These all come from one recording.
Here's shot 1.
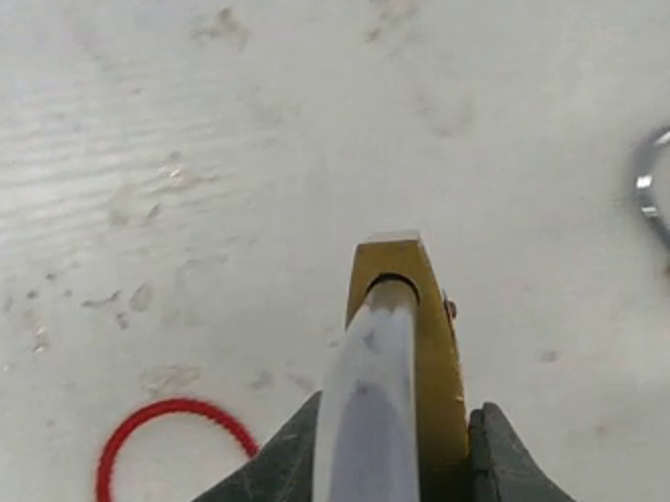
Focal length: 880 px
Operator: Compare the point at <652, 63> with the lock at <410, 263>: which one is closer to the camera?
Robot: Checking the point at <652, 63> against the lock at <410, 263>, the one with less depth is the lock at <410, 263>.
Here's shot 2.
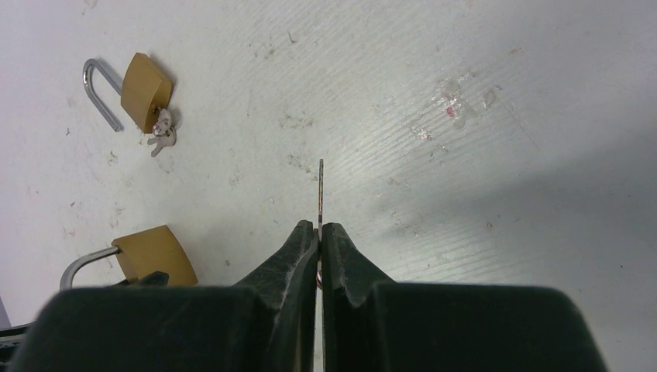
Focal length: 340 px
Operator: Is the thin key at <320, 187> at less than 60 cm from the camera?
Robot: yes
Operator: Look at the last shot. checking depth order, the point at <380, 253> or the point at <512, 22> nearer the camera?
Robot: Between the point at <512, 22> and the point at <380, 253>, the nearer to the camera turns out to be the point at <512, 22>.
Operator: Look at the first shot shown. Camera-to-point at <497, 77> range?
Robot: Seen from the camera, the point at <497, 77> lies at a depth of 36.6 cm.
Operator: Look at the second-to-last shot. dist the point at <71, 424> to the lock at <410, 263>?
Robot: Between the point at <71, 424> and the lock at <410, 263>, the distance is 25.2 cm.
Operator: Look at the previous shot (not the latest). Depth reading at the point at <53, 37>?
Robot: The estimated depth of the point at <53, 37> from the camera is 33.5 cm.
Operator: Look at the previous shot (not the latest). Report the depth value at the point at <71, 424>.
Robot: The camera is separated from the point at <71, 424> by 33.5 cm.
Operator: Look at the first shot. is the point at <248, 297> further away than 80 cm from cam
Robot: no
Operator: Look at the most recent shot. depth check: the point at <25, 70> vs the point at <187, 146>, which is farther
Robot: Of the point at <25, 70> and the point at <187, 146>, the one farther from the camera is the point at <25, 70>.
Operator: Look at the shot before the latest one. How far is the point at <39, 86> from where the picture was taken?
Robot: The point at <39, 86> sits 33.4 cm from the camera.
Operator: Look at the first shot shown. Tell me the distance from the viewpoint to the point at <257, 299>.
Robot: As far as I can tell, the point at <257, 299> is 34.8 cm from the camera.
